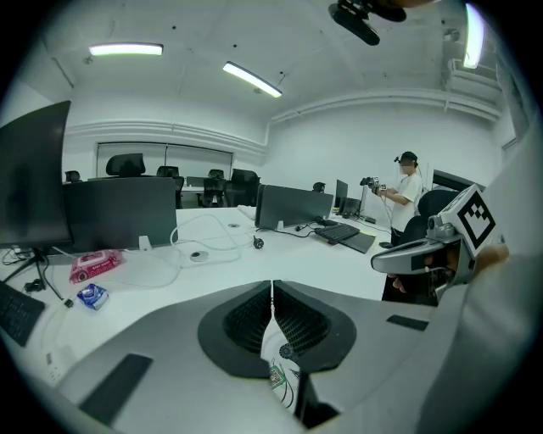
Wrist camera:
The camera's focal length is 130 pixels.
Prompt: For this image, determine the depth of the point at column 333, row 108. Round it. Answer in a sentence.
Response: The distance between the lens and the point at column 333, row 108 is 84 in.

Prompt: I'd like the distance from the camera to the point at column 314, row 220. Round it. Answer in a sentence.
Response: From where the picture was taken, the point at column 314, row 220 is about 39 in away.

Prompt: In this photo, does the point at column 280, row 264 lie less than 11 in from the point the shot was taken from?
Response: no

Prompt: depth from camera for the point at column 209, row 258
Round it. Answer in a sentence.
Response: Along the camera's viewing axis, the point at column 209, row 258 is 16 in out.

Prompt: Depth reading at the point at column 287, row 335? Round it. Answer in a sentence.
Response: The camera is separated from the point at column 287, row 335 by 3 in.

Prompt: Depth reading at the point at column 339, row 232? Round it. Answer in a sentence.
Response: The camera is separated from the point at column 339, row 232 by 28 in.

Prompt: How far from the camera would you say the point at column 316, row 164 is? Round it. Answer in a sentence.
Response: The z-distance from the camera to the point at column 316, row 164 is 102 in.

